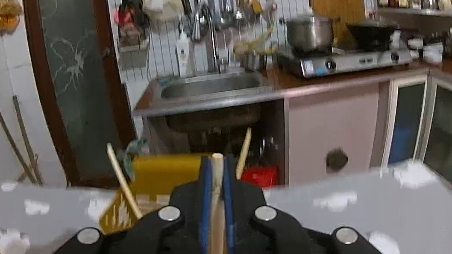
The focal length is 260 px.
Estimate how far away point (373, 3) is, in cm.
154.8
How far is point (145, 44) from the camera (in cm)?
143.9
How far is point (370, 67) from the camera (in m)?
1.12
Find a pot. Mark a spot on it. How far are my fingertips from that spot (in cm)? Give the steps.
Where the fingertips would meet: pixel (217, 166), depth ≈ 12.9 cm
Pot: pixel (308, 32), depth ≈ 118.0 cm
Forward = object depth - fingertip depth = 118.0 - 12.9 = 105.1 cm
Right of the fingertips ≈ 44.1 cm
Down from the fingertips ≈ -33.0 cm
Distance = sqrt(forward^2 + right^2 + down^2) = sqrt(105.1^2 + 44.1^2 + (-33.0)^2) = 118.7 cm
